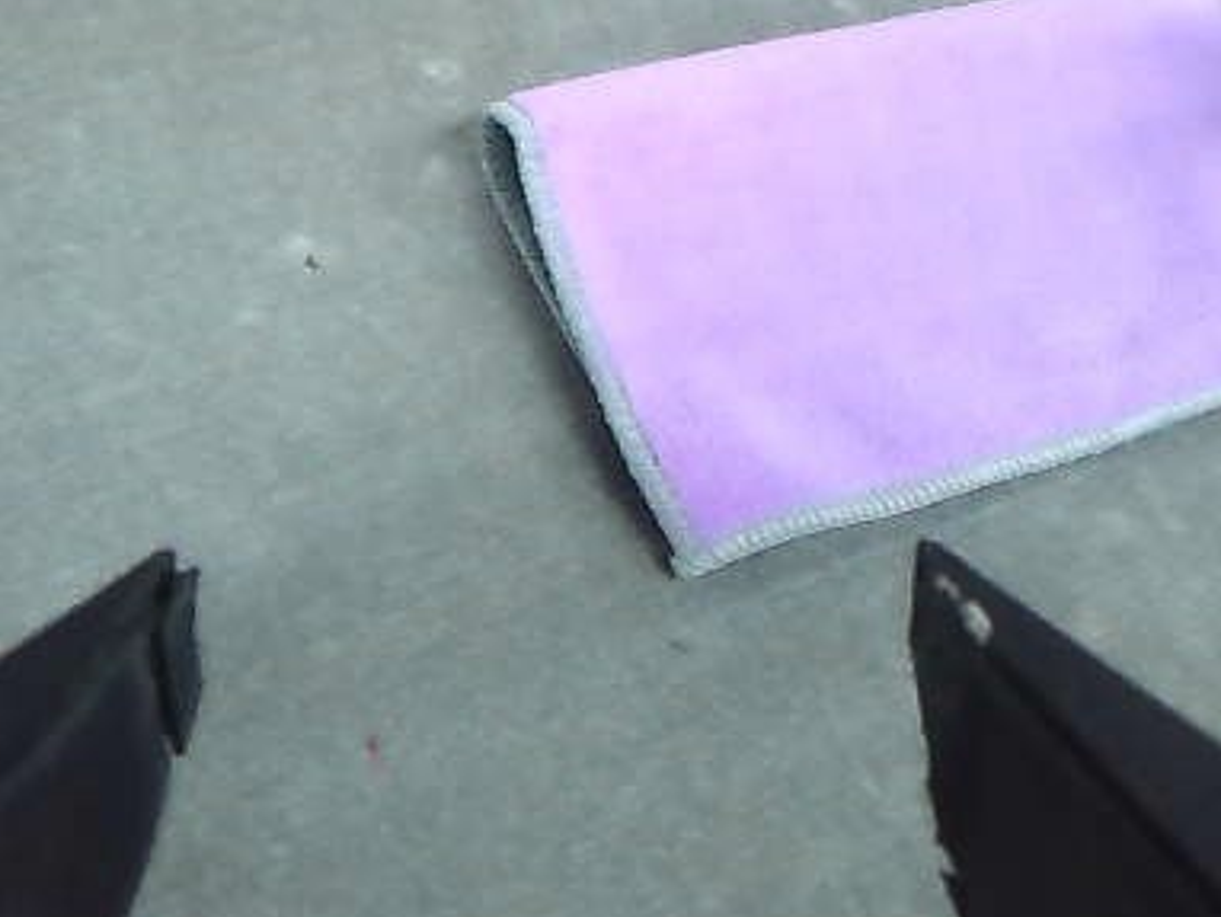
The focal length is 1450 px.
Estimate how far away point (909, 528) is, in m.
0.346
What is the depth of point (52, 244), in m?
0.335
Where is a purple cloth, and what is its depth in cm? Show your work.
Position in the image: (867, 273)
Edge pixels: (864, 27), (1002, 476)
Size in pixels = sqrt((1002 - 864)^2 + (476 - 27)^2) = 470 px
Actual size: about 12.9 cm
Distance = focal length * actual size / size in pixels = 1450 * 12.9 / 470 = 39.8 cm
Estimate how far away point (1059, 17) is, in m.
0.432
